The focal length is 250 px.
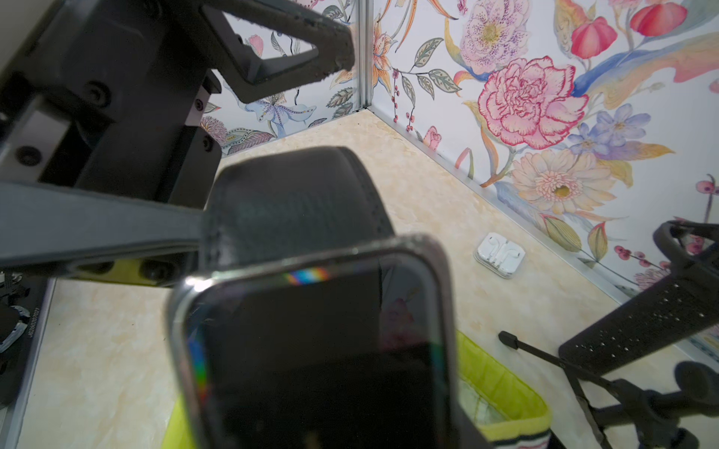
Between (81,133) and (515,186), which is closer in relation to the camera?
(81,133)

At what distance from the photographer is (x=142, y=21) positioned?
0.09m

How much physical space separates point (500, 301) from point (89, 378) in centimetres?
54.6

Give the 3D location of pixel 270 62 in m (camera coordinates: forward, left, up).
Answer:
(0.129, 0.042, 0.073)

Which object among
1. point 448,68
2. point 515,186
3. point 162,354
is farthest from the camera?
point 448,68

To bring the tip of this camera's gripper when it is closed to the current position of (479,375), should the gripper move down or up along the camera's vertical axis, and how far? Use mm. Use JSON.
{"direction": "down", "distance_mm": 109}

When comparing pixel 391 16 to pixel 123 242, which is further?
pixel 391 16

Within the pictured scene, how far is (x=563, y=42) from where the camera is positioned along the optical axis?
326mm

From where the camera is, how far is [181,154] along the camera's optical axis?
112 millimetres

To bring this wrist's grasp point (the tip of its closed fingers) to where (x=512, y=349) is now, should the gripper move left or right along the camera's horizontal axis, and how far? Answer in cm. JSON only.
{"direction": "right", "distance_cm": 20.1}

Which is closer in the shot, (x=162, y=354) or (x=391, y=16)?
(x=162, y=354)

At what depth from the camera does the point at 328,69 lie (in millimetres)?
116

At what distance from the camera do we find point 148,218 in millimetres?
64

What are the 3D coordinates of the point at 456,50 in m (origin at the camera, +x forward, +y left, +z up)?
(0.461, -0.193, 0.282)

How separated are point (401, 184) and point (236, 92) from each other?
414mm

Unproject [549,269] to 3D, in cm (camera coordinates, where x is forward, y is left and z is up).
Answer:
(37.9, -29.9, -7.7)

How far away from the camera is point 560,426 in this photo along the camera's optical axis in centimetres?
26.5

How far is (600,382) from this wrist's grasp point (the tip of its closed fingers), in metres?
0.29

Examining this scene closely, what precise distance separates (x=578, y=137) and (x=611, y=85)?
0.07 m

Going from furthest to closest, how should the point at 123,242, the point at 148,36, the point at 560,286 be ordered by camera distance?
the point at 560,286 → the point at 148,36 → the point at 123,242

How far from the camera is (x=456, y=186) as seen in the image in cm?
50.1

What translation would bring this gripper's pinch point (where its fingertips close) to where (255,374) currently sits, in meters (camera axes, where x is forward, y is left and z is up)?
(-0.052, 0.017, 0.025)

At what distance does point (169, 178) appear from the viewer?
10.8 centimetres

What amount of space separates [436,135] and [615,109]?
307 mm

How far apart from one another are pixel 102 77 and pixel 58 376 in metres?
0.45

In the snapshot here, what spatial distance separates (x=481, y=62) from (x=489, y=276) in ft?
1.09

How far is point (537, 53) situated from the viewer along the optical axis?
13.92 inches
